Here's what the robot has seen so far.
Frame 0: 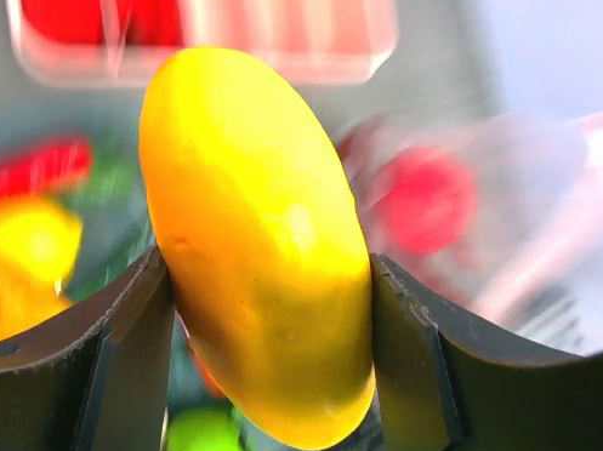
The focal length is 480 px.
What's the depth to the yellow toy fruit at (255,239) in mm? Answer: approx. 105 millimetres
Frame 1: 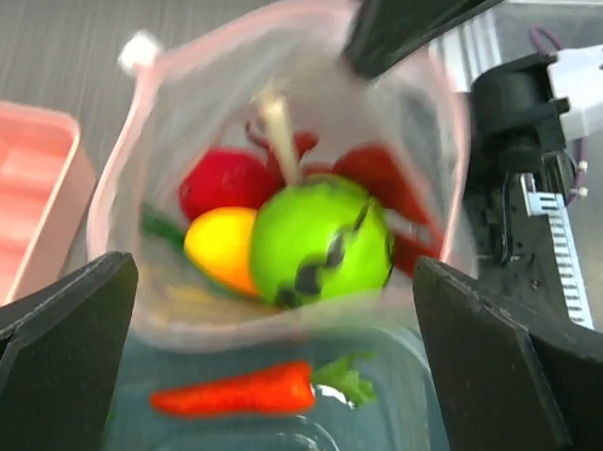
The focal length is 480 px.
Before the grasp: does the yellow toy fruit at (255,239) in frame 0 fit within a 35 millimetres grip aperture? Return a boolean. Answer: false
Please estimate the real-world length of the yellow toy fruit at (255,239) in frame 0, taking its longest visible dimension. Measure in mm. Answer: approx. 111 millimetres
